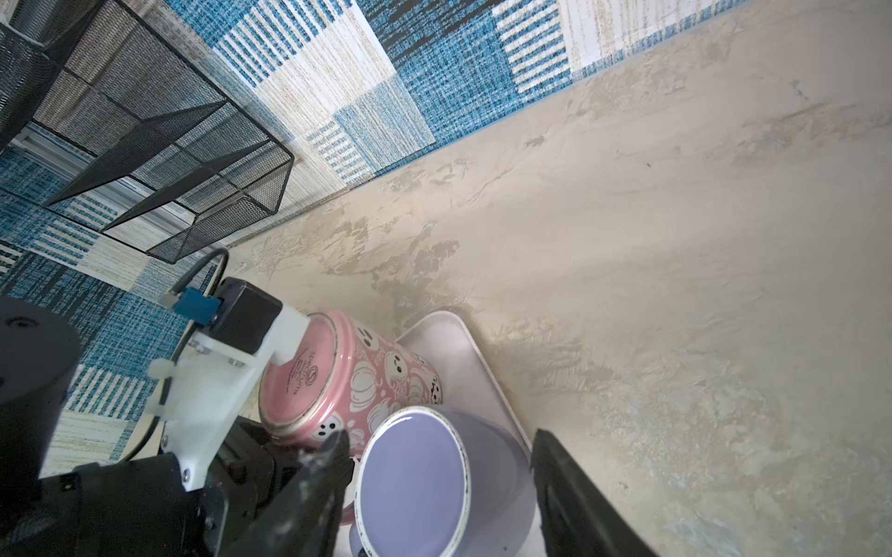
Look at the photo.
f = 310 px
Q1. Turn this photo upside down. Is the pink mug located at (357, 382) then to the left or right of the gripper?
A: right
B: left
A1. A

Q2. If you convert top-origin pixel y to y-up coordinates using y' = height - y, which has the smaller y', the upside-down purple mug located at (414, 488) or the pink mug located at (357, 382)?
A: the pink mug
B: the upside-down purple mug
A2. B

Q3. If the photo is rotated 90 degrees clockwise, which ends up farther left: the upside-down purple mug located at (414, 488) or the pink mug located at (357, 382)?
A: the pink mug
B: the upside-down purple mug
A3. B

